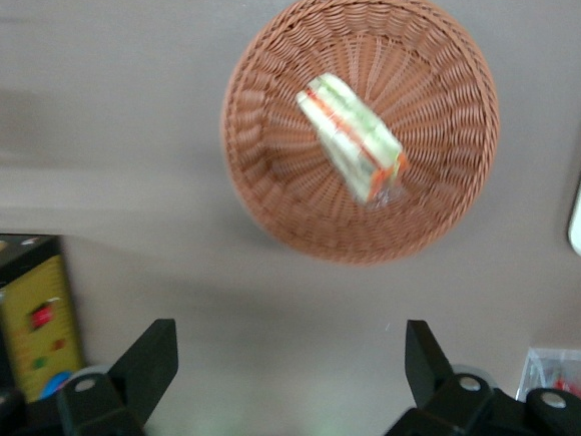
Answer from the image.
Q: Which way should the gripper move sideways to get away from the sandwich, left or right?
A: left
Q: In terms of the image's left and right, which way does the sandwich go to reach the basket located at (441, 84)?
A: right
